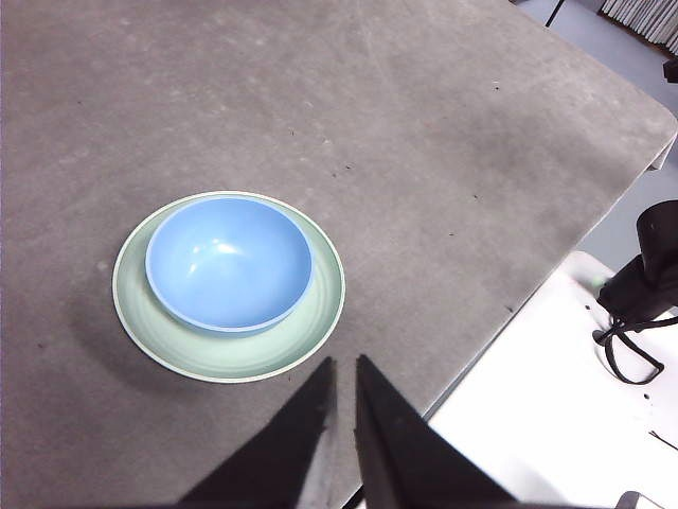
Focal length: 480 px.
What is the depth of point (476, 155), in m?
0.653
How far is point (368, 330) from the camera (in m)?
0.459
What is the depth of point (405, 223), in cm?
54.8
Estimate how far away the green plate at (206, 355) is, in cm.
41.8
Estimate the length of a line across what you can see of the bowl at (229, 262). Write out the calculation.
Real size ~ 14.3 cm
Edges: (145, 264), (311, 264)
Size in pixels = 311 - 145 = 166 px
